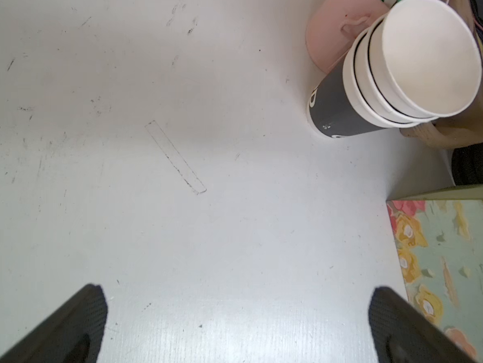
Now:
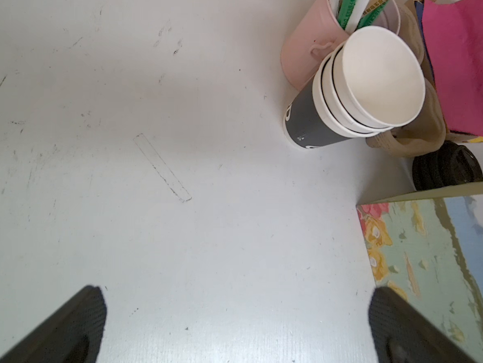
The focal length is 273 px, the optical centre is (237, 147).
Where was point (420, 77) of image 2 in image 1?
[476, 57]
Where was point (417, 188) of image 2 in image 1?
[457, 183]
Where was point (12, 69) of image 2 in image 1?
[19, 52]
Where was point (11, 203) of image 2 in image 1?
[21, 193]
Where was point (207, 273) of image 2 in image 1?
[223, 270]
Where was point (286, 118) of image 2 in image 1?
[310, 104]
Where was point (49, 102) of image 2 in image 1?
[58, 87]
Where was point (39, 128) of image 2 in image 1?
[48, 114]
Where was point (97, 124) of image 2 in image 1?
[107, 110]
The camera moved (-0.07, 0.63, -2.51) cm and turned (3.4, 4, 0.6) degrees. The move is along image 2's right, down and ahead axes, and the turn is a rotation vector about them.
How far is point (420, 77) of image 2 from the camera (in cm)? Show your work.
In image 1: (476, 57)
Lens distortion: small, but non-square pixels can throw off triangulation
Depth ≈ 25.0 cm
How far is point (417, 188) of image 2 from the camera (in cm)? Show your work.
In image 1: (457, 183)
Lens distortion: small
Corrected for the turn = (457, 183) rotated by (-3.4, -4, -0.6) degrees = (429, 195)
Parallax in x = 429 − 417 = 12 px
Pixels from centre = 429 − 237 = 192 px
Depth = (focal length × move right − pixels from centre × move ahead) ÷ parallax = (273 × (-0.07) − 192 × (-2.51)) ÷ 12 = (-19.11 − (-481.92)) ÷ 12 = 462.81 ÷ 12 = 38.6 cm
